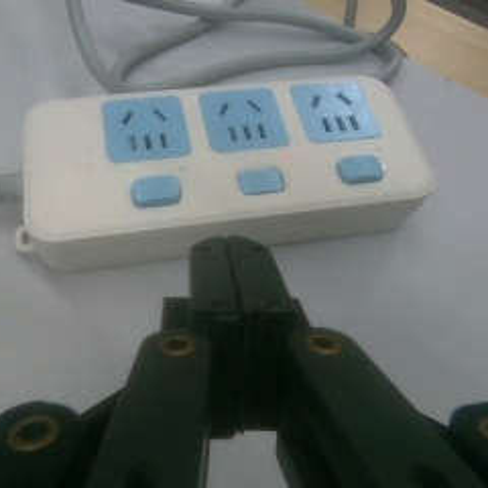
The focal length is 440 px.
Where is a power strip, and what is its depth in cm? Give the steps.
Location: (277, 163)
Edges: (24, 188), (421, 155)
Size in pixels = sqrt((421 - 24)^2 + (188 - 155)^2) = 398 px
Physical size: about 16.4 cm
Depth = focal length * physical size / size in pixels = 440 * 16.4 / 398 = 18.1 cm
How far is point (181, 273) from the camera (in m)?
0.188
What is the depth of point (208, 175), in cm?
17.5
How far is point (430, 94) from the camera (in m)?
0.248
